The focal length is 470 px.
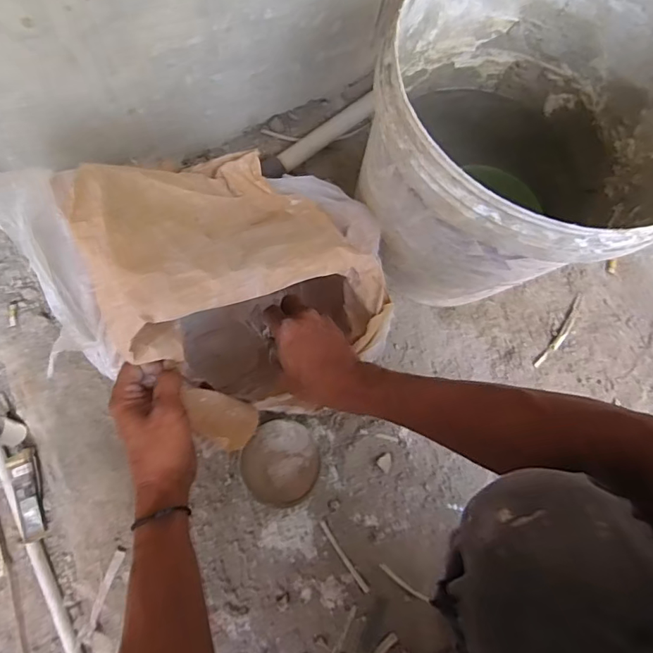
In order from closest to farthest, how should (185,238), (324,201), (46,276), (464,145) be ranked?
(46,276), (185,238), (324,201), (464,145)

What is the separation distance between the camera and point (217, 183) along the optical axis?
0.564m

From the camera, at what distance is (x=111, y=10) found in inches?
16.35

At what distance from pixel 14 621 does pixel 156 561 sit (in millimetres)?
432

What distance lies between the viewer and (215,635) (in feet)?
2.055

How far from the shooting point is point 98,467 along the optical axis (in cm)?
63.2

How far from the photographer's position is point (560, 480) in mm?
330

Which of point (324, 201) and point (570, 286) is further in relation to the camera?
point (570, 286)

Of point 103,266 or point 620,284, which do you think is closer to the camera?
point 103,266

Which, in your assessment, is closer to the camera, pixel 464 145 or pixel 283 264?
pixel 283 264

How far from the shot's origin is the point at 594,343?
2.482ft

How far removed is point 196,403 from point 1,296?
1.256 feet

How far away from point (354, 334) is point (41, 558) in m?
0.514

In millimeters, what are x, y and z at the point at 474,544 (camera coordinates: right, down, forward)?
(89, 132, 328)

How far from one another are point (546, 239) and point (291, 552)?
1.641 ft

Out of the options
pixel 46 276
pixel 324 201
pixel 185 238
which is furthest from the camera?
pixel 324 201

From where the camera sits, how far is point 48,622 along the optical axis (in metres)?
0.648

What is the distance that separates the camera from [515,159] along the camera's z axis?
2.285 feet

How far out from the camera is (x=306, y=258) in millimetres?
477

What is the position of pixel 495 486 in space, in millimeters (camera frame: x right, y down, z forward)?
(113, 104, 355)

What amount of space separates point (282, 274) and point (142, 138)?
0.337 metres

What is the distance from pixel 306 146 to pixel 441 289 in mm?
314

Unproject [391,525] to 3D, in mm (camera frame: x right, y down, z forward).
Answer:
(79, 252, 675)
